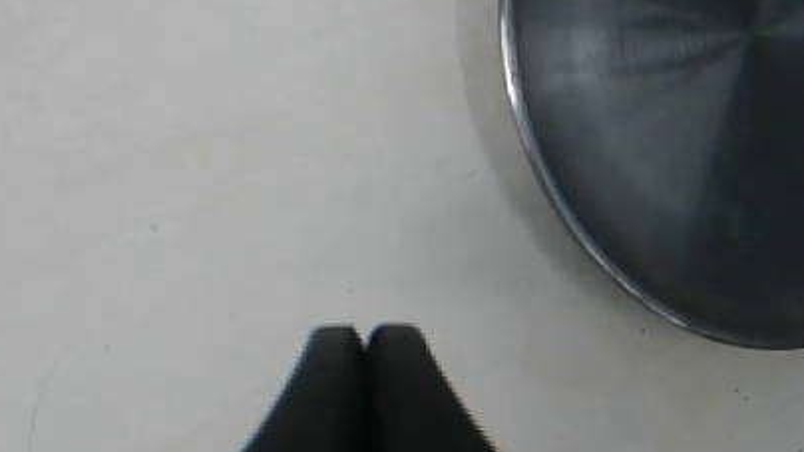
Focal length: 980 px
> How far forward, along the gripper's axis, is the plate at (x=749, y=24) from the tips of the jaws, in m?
About 0.215 m along the axis.
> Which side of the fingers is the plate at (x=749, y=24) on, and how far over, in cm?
About 12.8 cm right.
